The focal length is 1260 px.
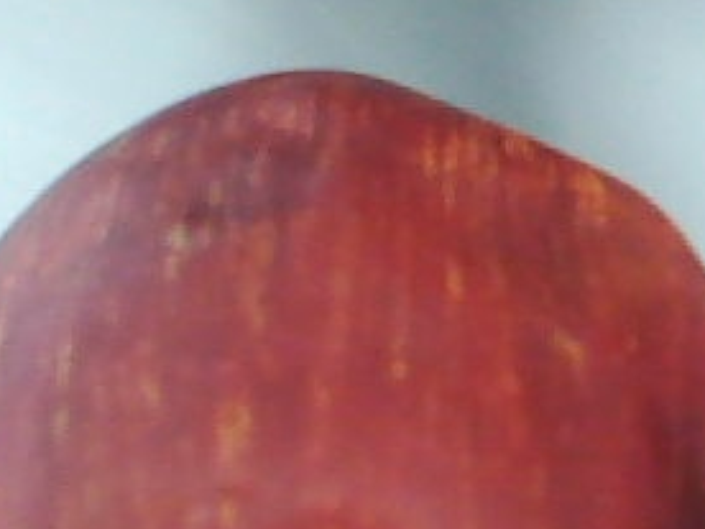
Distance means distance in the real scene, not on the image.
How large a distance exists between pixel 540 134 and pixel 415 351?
19.6 cm

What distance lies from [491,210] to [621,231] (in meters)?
0.012

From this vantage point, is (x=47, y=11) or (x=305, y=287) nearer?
(x=305, y=287)

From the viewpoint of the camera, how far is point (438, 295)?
9.1cm

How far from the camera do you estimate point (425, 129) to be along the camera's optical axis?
0.344 ft

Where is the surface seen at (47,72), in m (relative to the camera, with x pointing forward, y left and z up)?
(0.296, 0.072, 0.045)

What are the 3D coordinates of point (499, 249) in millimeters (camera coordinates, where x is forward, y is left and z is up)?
(96, -11, 1)

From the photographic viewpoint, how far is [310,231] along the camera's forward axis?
93mm

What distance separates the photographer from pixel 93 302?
0.091 metres

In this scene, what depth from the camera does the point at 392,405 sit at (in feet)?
0.275

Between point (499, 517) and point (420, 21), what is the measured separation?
0.678 feet

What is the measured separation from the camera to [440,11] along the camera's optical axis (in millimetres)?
274

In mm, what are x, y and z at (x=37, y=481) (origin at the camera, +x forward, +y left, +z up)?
(84, 21, -14)

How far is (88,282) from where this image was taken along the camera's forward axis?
0.093 m

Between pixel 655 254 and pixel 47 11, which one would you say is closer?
pixel 655 254

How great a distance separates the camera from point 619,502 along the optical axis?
8.5 cm

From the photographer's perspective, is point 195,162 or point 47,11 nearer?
point 195,162

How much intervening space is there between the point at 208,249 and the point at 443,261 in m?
0.017

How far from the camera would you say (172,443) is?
0.082 m

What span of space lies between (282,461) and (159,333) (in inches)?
0.53
